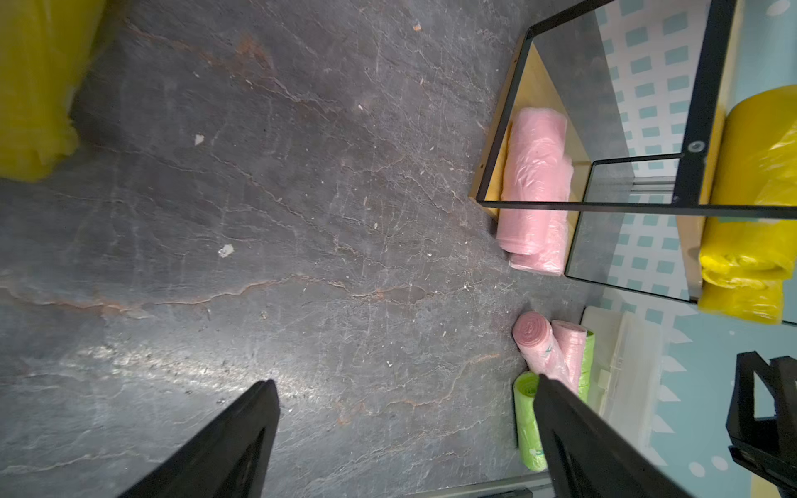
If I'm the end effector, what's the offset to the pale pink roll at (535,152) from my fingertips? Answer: 141mm to the right, 34mm up, 239mm forward
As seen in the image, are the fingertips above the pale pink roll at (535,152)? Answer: no
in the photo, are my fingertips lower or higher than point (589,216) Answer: lower
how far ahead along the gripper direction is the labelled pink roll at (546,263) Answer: 216mm
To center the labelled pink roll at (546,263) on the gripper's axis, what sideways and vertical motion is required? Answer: 168mm to the right, 80mm down
